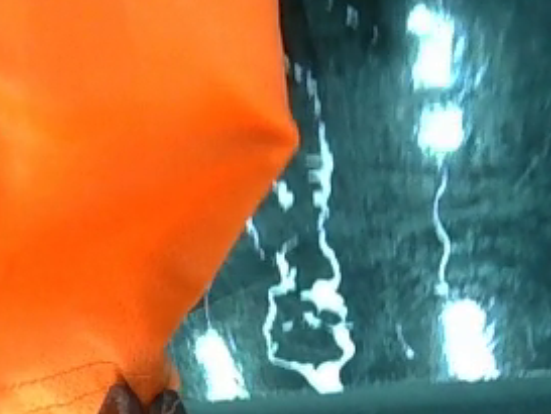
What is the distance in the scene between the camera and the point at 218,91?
0.173m

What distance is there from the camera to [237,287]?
0.685ft

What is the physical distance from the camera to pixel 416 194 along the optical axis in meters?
0.190

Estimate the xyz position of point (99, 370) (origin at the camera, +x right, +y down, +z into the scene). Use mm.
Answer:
(-35, 32, 152)

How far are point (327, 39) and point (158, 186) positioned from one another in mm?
47

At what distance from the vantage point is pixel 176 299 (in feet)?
0.525

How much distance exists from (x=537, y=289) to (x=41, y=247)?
120 millimetres

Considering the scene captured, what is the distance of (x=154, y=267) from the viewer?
0.165 m

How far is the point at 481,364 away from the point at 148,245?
0.326ft

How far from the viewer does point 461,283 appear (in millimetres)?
202

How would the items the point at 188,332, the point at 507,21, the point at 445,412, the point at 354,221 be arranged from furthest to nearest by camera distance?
the point at 445,412 > the point at 188,332 > the point at 354,221 > the point at 507,21

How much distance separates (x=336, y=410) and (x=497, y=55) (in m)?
0.122

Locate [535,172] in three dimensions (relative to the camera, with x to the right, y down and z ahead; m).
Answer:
(0.056, -0.007, 0.185)

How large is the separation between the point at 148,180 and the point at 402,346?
8.4cm

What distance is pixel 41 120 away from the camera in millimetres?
181

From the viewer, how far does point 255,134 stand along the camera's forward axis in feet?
0.576

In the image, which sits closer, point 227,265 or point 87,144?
point 87,144

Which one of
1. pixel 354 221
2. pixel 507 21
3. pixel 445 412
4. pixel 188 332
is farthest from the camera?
pixel 445 412

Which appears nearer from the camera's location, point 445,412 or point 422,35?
point 422,35

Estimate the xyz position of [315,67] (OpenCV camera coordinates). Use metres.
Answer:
(0.008, -0.029, 0.176)

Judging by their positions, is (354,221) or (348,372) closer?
(354,221)

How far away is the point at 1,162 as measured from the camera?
18.4 centimetres
